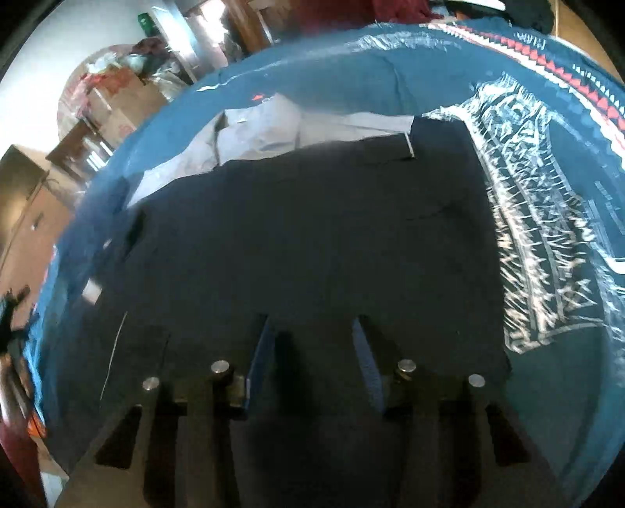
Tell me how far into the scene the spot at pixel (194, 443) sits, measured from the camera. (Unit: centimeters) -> 4.1 cm
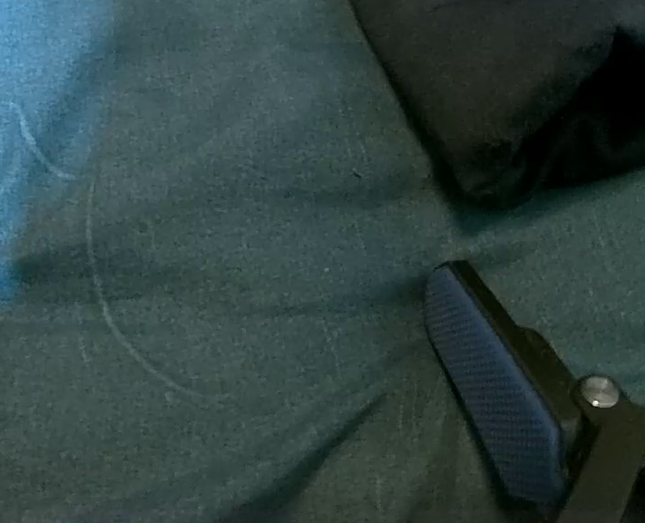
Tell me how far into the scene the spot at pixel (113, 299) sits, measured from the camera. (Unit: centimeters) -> 8.9 cm
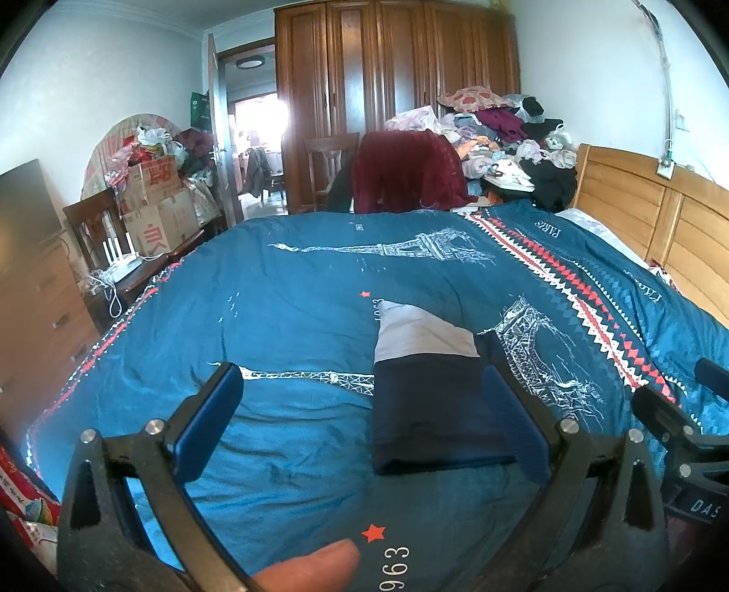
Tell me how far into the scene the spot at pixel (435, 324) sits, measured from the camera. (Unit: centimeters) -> 56.6 cm
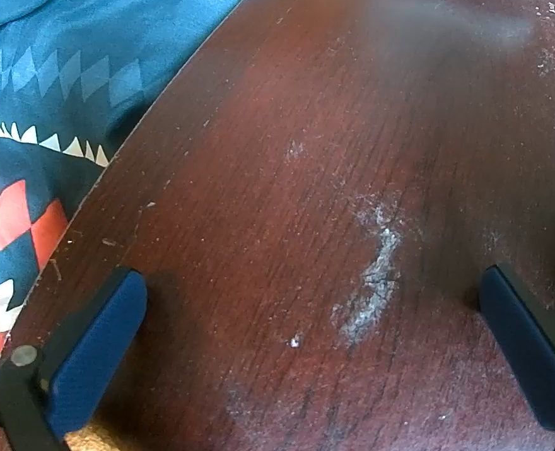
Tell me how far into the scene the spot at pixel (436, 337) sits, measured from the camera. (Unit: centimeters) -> 10.8 cm
